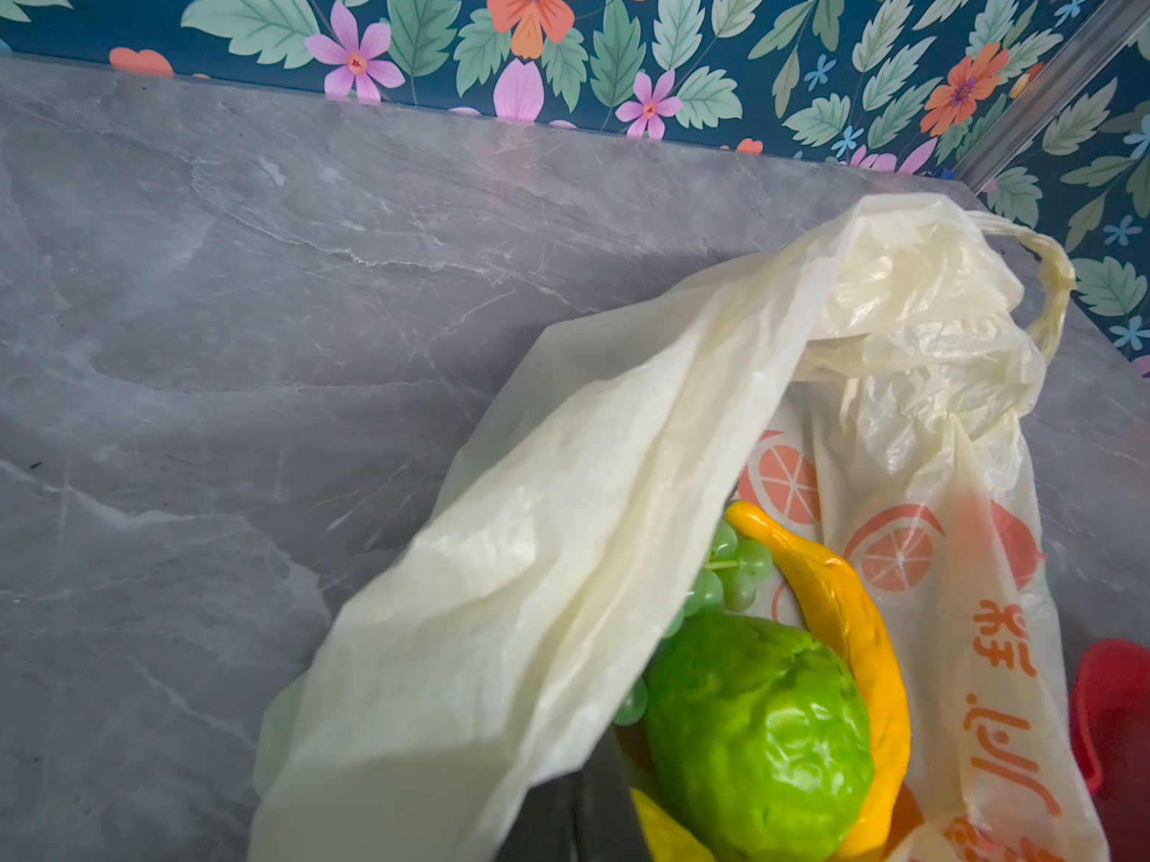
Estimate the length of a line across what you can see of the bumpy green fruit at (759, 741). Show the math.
True size ≈ 6.5 cm
Endpoints: (649, 741), (868, 741)
Size in the image = 868 - 649 = 219 px
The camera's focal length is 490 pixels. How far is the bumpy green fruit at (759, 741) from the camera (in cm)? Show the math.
Distance from the camera = focal length * true size / size in the image = 490 * 6.5 / 219 = 14.5 cm
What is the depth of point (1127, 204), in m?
0.517
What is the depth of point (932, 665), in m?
0.206
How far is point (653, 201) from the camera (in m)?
0.386
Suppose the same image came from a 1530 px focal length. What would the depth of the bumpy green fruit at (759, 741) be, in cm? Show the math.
Distance from the camera = focal length * true size / size in the image = 1530 * 6.5 / 219 = 45.4 cm
